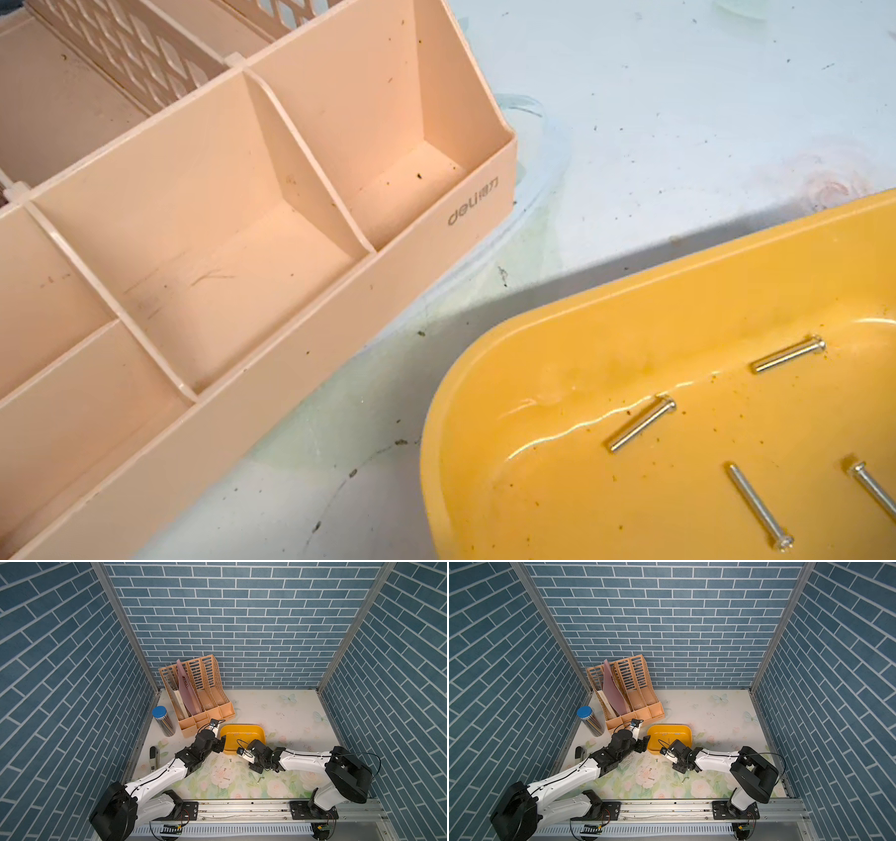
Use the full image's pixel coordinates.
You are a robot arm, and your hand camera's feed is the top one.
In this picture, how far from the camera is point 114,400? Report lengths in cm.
The depth is 24 cm.
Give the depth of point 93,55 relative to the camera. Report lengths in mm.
It's roughly 387 mm from the lens.
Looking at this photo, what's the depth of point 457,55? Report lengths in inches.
I'd estimate 11 in.
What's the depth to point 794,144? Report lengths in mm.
Its depth is about 345 mm.
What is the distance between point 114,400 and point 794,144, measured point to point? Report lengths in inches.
Close to 13 in.
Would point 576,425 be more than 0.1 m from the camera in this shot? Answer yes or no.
Yes.
